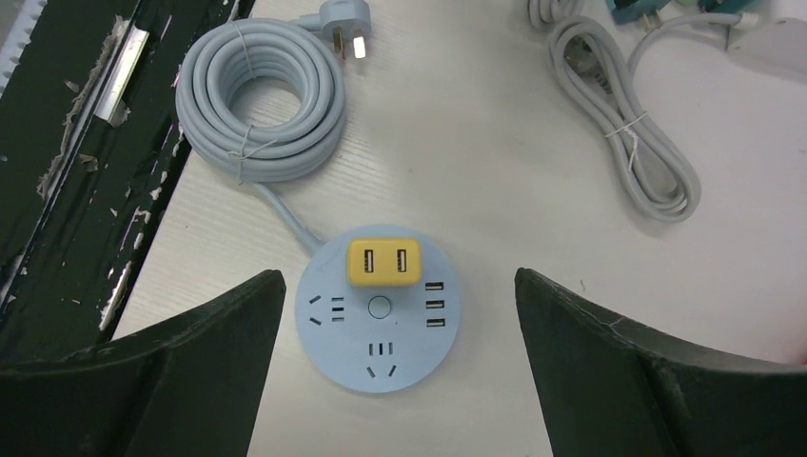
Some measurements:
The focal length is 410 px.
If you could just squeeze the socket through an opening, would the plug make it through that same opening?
yes

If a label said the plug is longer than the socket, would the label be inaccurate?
yes

